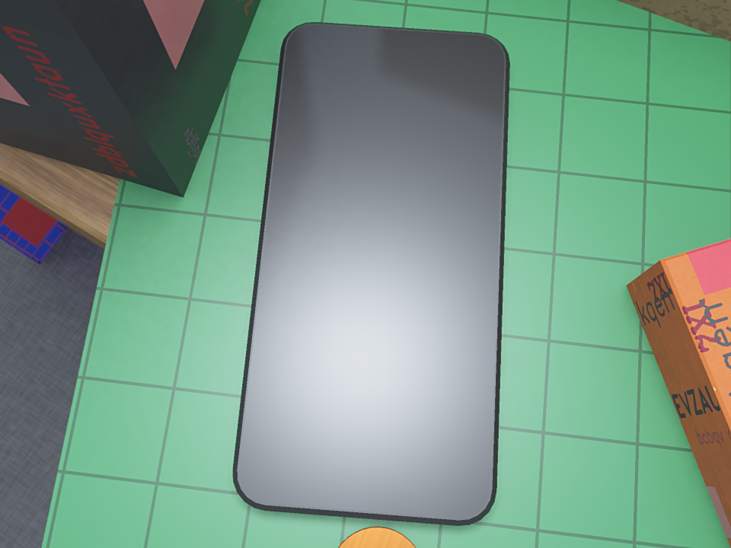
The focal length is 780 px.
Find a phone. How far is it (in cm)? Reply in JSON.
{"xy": [379, 278], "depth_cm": 21.9}
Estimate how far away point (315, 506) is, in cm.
20.3
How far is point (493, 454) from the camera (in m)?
0.21
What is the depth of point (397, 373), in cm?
21.2
